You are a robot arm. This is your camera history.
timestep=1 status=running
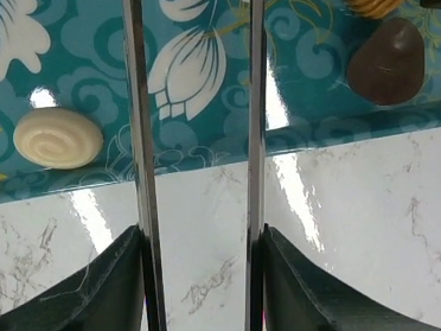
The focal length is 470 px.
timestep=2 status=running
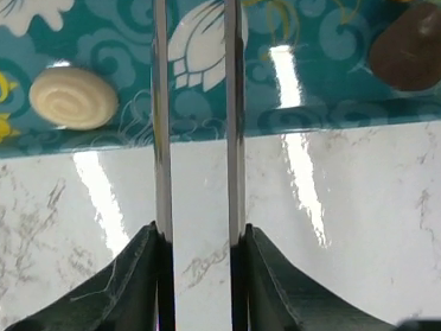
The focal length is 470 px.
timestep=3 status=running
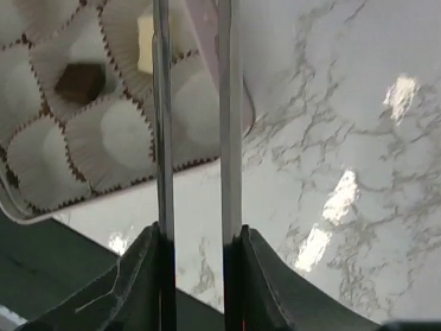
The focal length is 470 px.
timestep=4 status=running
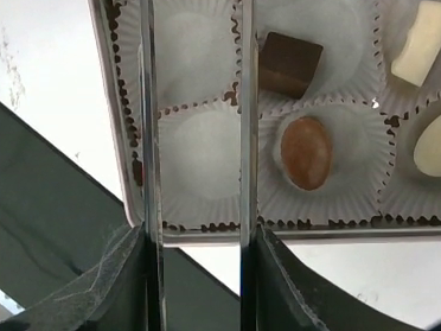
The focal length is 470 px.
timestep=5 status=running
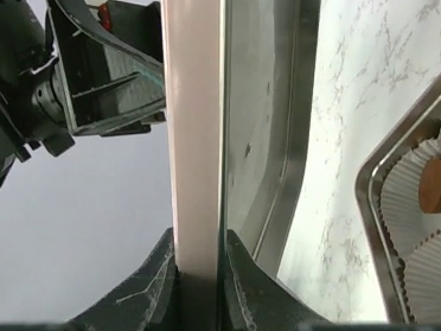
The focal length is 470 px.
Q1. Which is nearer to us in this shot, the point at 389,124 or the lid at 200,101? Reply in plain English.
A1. Comparing the point at 389,124 with the lid at 200,101, the nearer to the camera is the lid at 200,101.

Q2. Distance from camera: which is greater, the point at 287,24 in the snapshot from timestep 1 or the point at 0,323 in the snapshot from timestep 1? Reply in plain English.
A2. Out of the point at 287,24 in the snapshot from timestep 1 and the point at 0,323 in the snapshot from timestep 1, the one further from the camera is the point at 287,24 in the snapshot from timestep 1.

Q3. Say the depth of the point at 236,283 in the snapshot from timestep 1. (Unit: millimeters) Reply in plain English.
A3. The photo places the point at 236,283 in the snapshot from timestep 1 at a depth of 244 millimetres.

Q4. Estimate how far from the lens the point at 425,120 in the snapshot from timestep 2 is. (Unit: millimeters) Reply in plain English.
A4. The distance from the camera to the point at 425,120 in the snapshot from timestep 2 is 200 millimetres.

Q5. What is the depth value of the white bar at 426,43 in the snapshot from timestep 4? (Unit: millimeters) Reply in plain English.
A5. As far as I can tell, the white bar at 426,43 in the snapshot from timestep 4 is 202 millimetres from the camera.

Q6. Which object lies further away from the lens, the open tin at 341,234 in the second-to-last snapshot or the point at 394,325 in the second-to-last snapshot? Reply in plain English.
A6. Between the open tin at 341,234 in the second-to-last snapshot and the point at 394,325 in the second-to-last snapshot, the object deeper in the scene is the open tin at 341,234 in the second-to-last snapshot.

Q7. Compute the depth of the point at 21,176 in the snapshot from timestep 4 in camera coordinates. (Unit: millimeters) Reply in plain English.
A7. Seen from the camera, the point at 21,176 in the snapshot from timestep 4 lies at a depth of 289 millimetres.

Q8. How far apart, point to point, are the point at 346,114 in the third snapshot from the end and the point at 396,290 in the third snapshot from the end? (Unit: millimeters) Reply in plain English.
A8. The real-world distance between the point at 346,114 in the third snapshot from the end and the point at 396,290 in the third snapshot from the end is approximately 127 millimetres.

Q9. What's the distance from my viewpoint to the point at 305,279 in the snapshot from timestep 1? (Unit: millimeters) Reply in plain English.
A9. The depth of the point at 305,279 in the snapshot from timestep 1 is 99 millimetres.

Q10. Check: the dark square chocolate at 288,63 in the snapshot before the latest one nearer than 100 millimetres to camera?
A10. no

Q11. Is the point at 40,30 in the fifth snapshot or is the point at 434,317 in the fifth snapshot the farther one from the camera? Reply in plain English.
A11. Given the point at 40,30 in the fifth snapshot and the point at 434,317 in the fifth snapshot, the farther one from the lens is the point at 40,30 in the fifth snapshot.

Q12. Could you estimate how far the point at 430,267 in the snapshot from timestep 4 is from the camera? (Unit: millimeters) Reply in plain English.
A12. The camera depth at the point at 430,267 in the snapshot from timestep 4 is 258 millimetres.

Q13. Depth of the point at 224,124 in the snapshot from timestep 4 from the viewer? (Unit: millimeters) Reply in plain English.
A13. In camera coordinates, the point at 224,124 in the snapshot from timestep 4 has a depth of 231 millimetres.

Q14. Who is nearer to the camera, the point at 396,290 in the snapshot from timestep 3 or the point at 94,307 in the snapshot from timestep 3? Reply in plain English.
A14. Depth-wise, of the point at 396,290 in the snapshot from timestep 3 and the point at 94,307 in the snapshot from timestep 3, the nearer is the point at 94,307 in the snapshot from timestep 3.

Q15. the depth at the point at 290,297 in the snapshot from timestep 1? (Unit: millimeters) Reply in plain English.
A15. The point at 290,297 in the snapshot from timestep 1 sits 94 millimetres from the camera.

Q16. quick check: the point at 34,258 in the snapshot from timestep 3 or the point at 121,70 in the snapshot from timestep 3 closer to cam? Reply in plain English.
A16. Weighing the point at 34,258 in the snapshot from timestep 3 against the point at 121,70 in the snapshot from timestep 3 for camera distance, the nearer is the point at 121,70 in the snapshot from timestep 3.

